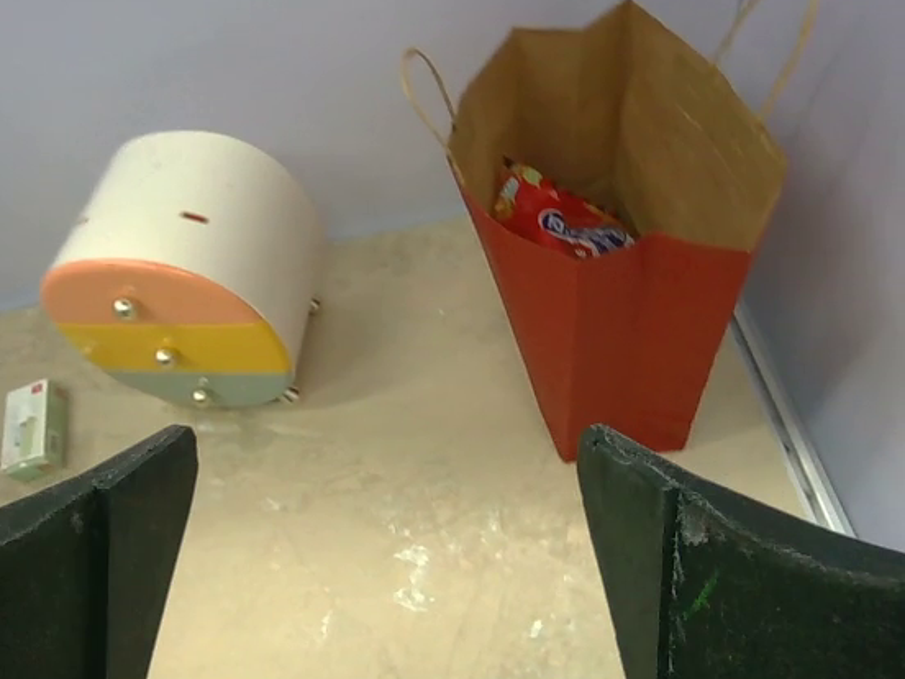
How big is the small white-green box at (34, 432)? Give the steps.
Actual size ≈ 11.9 cm
Edges: (31, 480), (38, 380)
Size in the image = √((38 - 31)² + (480 - 380)²) = 100 px
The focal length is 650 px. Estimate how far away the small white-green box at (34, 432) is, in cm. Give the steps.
Depth = focal length × actual size / size in the image = 650 × 11.9 / 100 = 77.3 cm
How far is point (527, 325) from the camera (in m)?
0.506
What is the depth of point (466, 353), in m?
0.708
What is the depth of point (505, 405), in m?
0.666
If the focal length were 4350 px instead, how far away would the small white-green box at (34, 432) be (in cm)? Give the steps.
Depth = focal length × actual size / size in the image = 4350 × 11.9 / 100 = 517.6 cm
